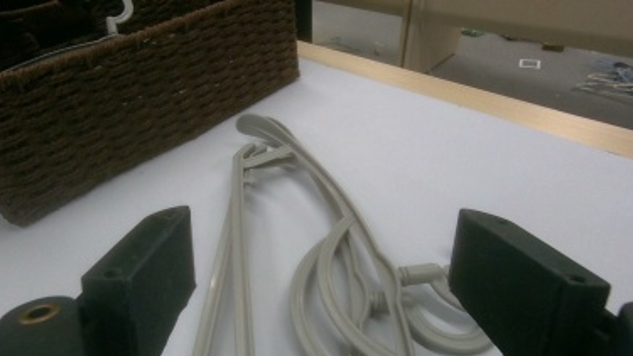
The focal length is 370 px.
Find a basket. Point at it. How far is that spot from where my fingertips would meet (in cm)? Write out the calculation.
Where the fingertips would meet: pixel (317, 223), depth ≈ 11.2 cm
Basket: pixel (43, 129), depth ≈ 30.2 cm
Ahead = object depth − fingertip depth = 30.2 − 11.2 = 19.0 cm
Right of the fingertips ≈ -21.2 cm
Down from the fingertips ≈ -6.7 cm
Distance = √(ahead² + right² + down²) = √(19.0² + (-21.2)² + (-6.7)²) = 29.2 cm
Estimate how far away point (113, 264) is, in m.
0.070
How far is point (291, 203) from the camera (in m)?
0.324
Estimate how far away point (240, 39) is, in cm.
40.4
